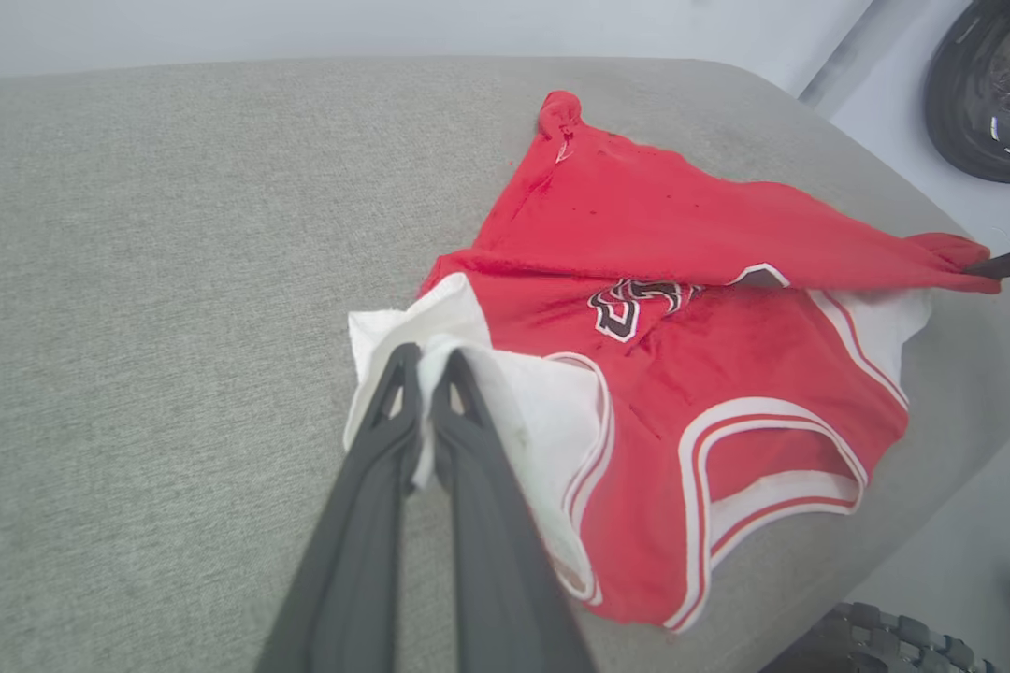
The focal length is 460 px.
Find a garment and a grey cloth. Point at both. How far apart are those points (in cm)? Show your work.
Garment: at (702, 302), depth: about 27.7 cm
Grey cloth: at (134, 225), depth: about 23.7 cm
Offset in the image plane: about 32.1 cm
Depth offset = 27.7 - 23.7 = 4.0 cm
Straight-line distance = sqrt(offset in the image plane^2 + depth offset^2) = sqrt(32.1^2 + 4.0^2) = 32.3 cm
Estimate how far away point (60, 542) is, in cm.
15.7
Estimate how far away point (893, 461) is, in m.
0.263
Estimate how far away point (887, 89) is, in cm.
92.9
